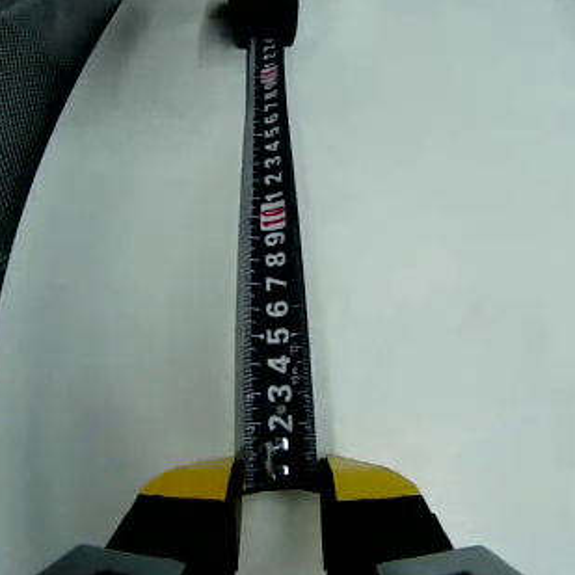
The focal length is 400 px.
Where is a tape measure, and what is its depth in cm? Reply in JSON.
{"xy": [276, 430], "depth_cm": 12.0}
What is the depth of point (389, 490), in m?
0.080
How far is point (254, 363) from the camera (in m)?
0.132
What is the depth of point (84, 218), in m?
0.178
